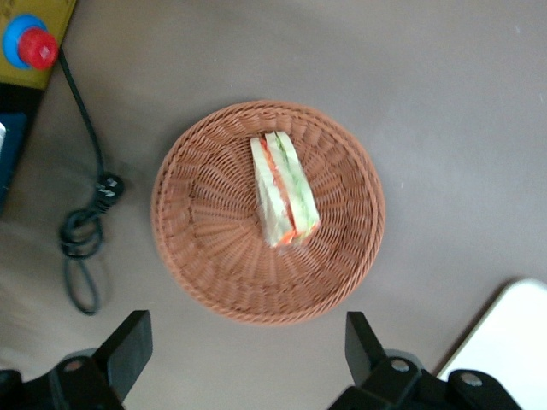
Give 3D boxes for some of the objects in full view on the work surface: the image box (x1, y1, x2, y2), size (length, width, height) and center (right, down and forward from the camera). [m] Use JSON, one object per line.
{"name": "black power cable", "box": [59, 49, 124, 315], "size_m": [0.364, 0.097, 0.024], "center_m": [-0.255, -0.018, 0.458]}

